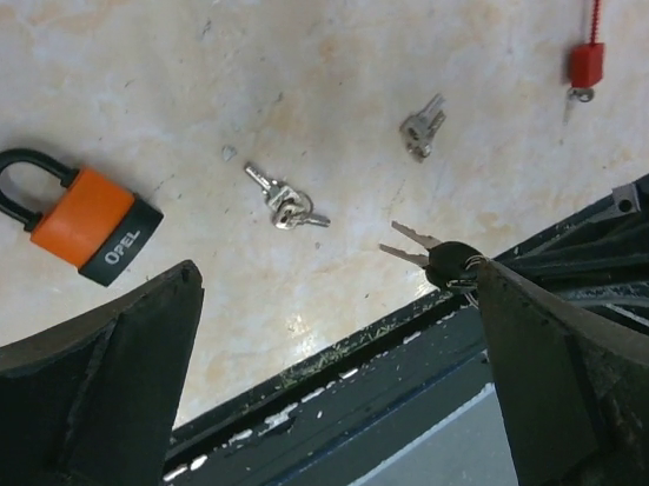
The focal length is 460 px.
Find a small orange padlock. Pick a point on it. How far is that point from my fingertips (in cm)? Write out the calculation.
Where the fingertips would meet: at (338, 274), depth ≈ 14.9 cm
Small orange padlock: at (98, 226), depth ≈ 21.4 cm
Forward = object depth - fingertip depth = 21.4 - 14.9 = 6.5 cm
Right of the fingertips ≈ -11.2 cm
Down from the fingertips ≈ -1.4 cm
Straight-line distance = √(forward² + right² + down²) = √(6.5² + (-11.2)² + (-1.4)²) = 13.0 cm
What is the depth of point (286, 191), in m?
0.281
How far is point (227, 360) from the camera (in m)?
0.302
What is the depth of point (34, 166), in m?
0.212
